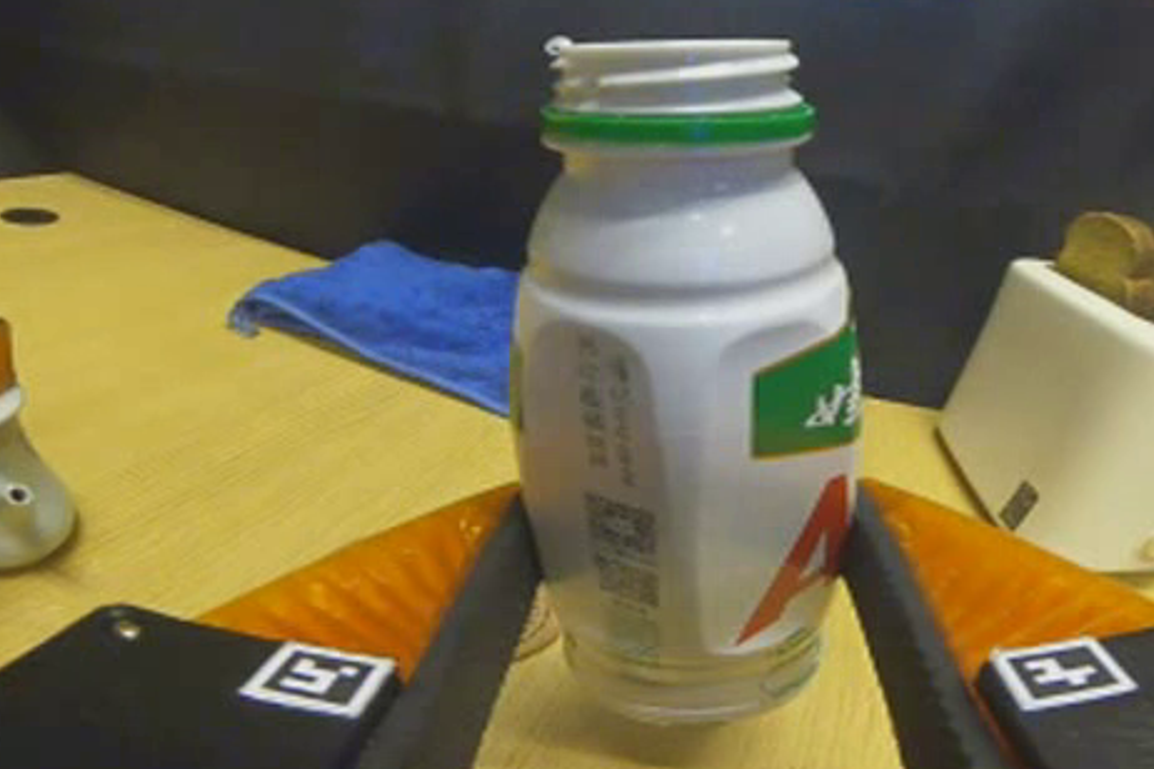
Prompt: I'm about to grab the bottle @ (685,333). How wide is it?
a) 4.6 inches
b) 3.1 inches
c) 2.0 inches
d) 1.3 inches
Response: c)

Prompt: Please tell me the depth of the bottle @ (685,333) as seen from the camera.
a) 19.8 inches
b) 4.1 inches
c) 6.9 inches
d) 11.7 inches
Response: b)

